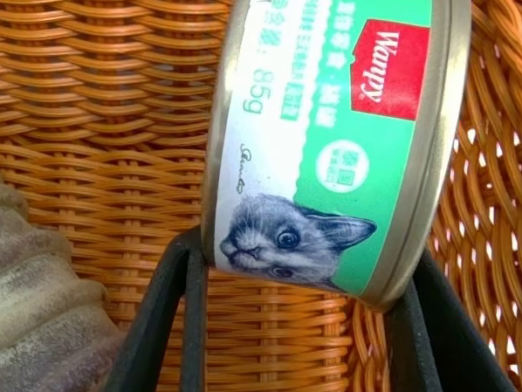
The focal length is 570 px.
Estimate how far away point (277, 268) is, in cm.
11.4
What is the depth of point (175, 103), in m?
0.204
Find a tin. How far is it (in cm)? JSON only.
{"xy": [332, 127], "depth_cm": 9.9}
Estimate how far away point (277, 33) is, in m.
0.101
